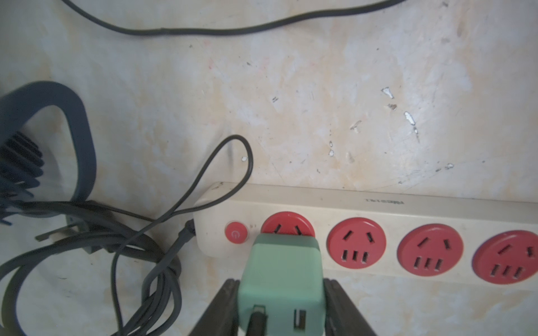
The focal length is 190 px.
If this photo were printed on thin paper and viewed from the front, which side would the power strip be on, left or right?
right
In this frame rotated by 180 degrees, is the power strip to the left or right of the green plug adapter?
left
